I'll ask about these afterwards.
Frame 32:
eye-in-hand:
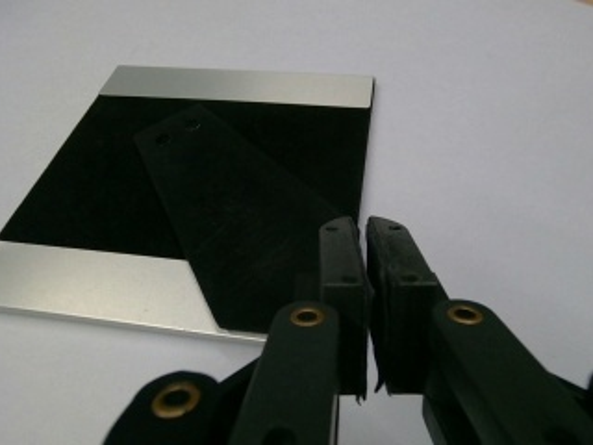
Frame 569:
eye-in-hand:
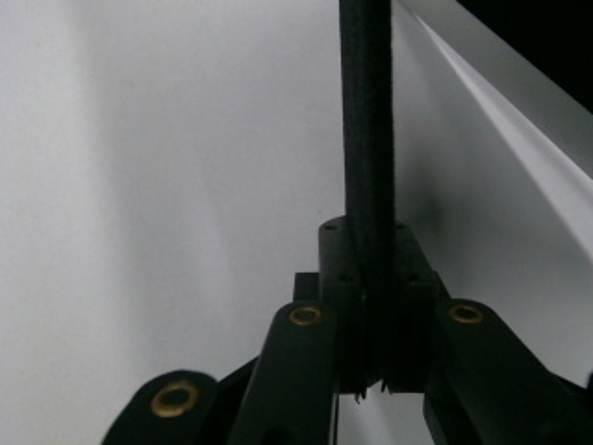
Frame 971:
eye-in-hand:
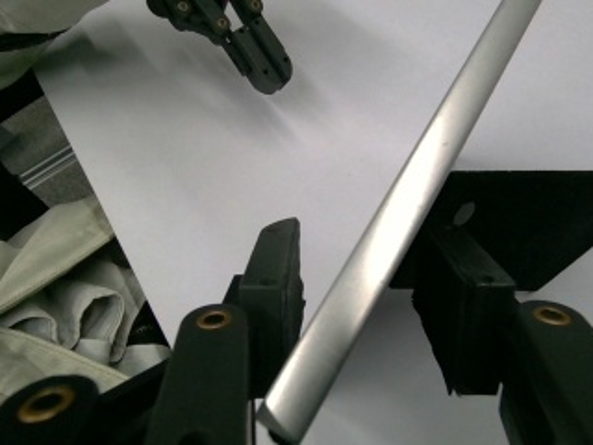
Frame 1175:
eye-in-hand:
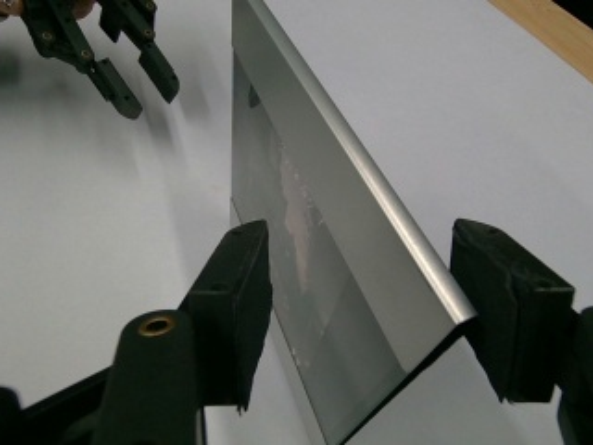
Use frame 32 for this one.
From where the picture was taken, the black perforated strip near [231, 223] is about 7.1 inches away.
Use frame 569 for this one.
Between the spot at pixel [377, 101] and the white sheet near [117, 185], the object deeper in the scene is the white sheet near [117, 185].
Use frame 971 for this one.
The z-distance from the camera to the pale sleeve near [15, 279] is 12.8 inches.
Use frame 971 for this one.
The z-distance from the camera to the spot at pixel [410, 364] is 7.6 inches.
